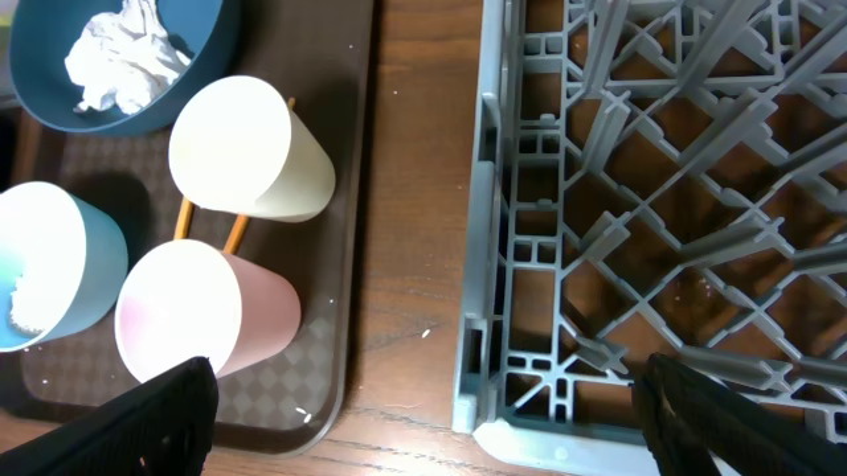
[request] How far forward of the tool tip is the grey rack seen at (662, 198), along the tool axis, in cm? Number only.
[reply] 16.6
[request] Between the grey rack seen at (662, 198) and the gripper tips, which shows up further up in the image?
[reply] the grey rack seen at (662, 198)
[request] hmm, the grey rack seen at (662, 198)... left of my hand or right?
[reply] right
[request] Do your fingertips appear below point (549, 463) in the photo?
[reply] no
